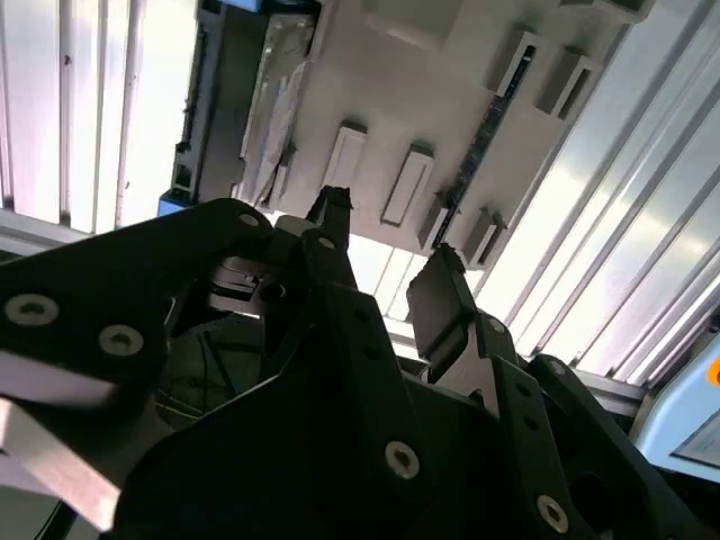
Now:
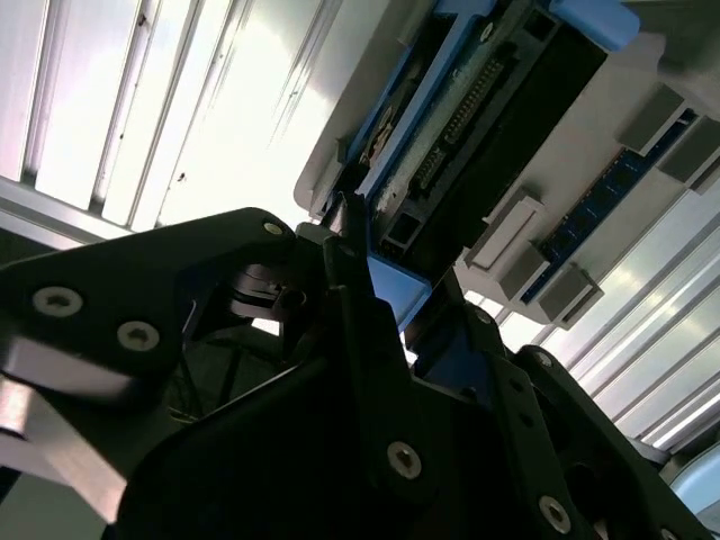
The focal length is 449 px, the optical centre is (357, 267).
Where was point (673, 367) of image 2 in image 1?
[621, 298]
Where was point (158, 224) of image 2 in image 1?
[117, 226]
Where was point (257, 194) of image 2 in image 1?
hidden
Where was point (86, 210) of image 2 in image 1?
[57, 224]
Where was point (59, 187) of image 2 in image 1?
[33, 208]
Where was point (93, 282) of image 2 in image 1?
on the gripper
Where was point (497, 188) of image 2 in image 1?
[229, 130]
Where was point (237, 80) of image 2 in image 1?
[149, 95]
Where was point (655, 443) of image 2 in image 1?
[628, 379]
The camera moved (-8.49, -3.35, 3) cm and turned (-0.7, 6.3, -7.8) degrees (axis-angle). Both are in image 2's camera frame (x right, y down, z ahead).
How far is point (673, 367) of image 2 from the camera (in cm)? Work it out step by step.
Match in image 1: (621, 298)
Lens distortion: small
Without the rotation = (621, 298) rotated by (0.7, -6.3, 7.8) degrees = (552, 321)
Parallax in x = 552 - 673 = -121 px
Pixels from centre = 552 - 357 = 195 px
Depth = (focal length · move right - pixels from centre · move ahead) / parallax = (449 · (-8.49) - 195 · 3) / (-121) = (-3812.01 - 585) / (-121) = -4397.01 / (-121) = 36.3 cm
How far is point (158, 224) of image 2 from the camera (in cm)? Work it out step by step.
Match in image 1: (117, 226)
Lens distortion: small
Without the rotation = (117, 226) rotated by (0.7, -6.3, 7.8) degrees = (58, 180)
Parallax in x = 58 - 158 = -100 px
Pixels from centre = 58 - 357 = -299 px
Depth = (focal length · move right - pixels from centre · move ahead) / parallax = (449 · (-8.49) - (-299) · 3) / (-100) = (-3812.01 - (-897)) / (-100) = -2915.01 / (-100) = 29.2 cm
